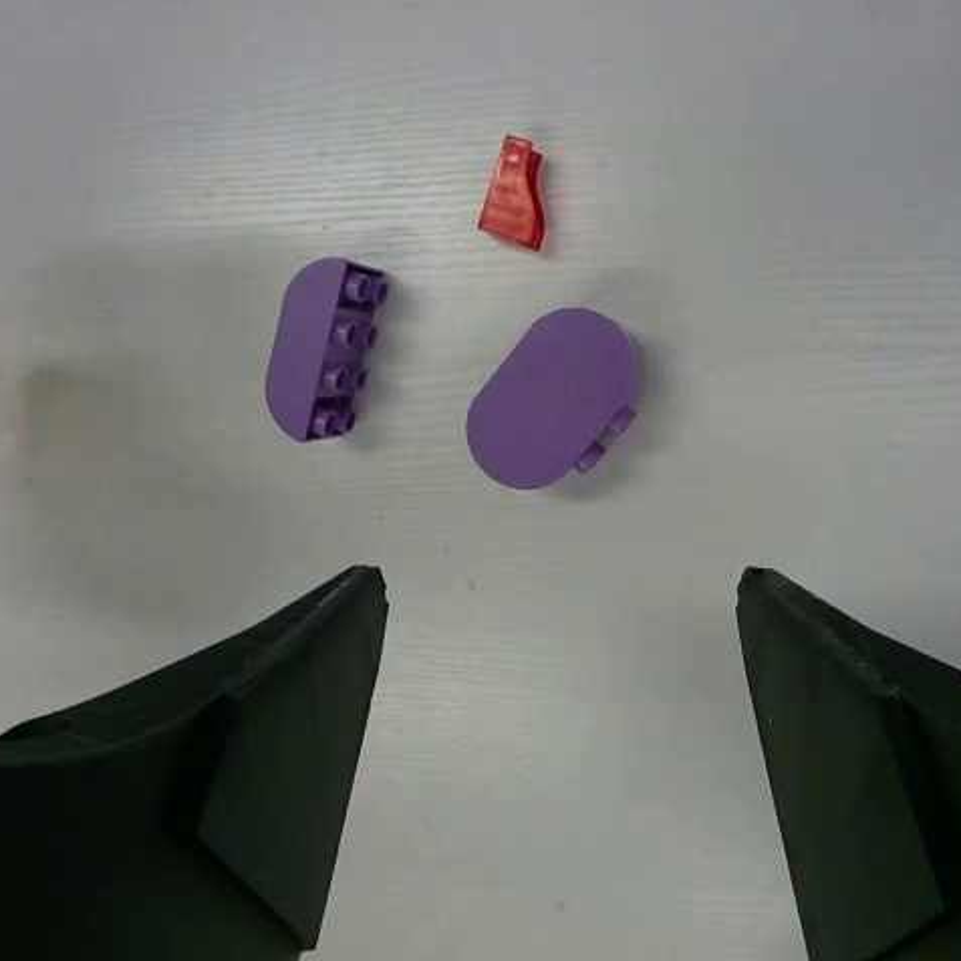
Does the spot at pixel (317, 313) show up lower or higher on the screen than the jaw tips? higher
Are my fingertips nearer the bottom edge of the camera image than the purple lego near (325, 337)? yes
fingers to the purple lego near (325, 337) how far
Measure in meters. 0.152
